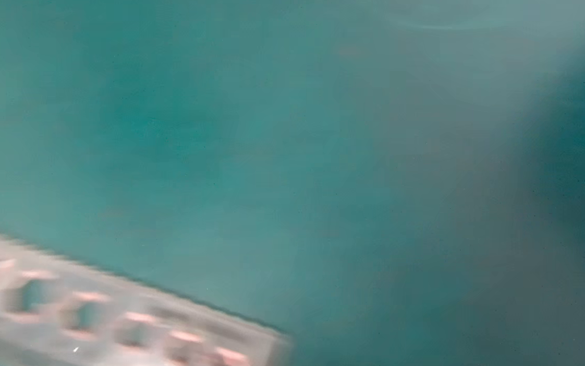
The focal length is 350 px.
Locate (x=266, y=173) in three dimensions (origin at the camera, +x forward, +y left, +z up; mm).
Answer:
(121, 9, 3)

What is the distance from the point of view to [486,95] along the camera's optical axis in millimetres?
133

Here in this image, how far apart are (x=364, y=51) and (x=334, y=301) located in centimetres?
8.6

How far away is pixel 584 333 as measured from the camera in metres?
0.107

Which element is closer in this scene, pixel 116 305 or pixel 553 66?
pixel 116 305

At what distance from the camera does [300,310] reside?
106mm

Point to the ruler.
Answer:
(43, 311)

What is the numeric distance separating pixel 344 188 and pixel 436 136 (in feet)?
0.122

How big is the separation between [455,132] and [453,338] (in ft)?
0.213

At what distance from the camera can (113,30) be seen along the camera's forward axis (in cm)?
13.8

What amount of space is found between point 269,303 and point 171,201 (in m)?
0.046

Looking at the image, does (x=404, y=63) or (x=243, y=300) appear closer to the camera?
(x=243, y=300)

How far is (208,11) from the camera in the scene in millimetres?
142

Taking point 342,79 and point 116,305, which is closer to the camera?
point 116,305

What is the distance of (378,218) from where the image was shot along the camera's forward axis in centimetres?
11.7

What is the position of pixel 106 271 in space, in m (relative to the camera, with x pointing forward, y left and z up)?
(0.107, 0.060, -0.027)

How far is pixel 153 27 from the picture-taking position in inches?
5.46

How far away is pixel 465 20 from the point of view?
144 millimetres
